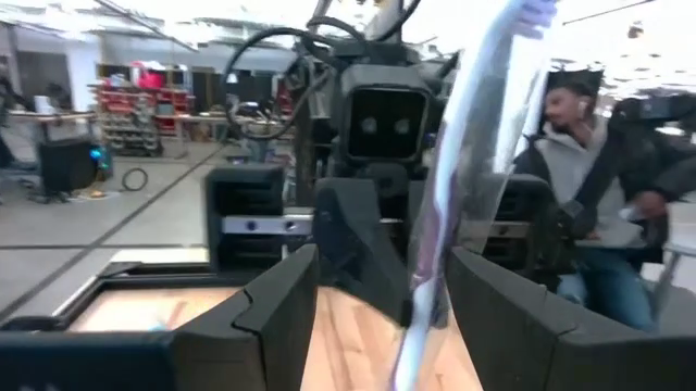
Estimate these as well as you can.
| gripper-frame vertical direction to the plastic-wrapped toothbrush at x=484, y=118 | Up. |
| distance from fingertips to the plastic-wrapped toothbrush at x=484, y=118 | 5.3 centimetres. |
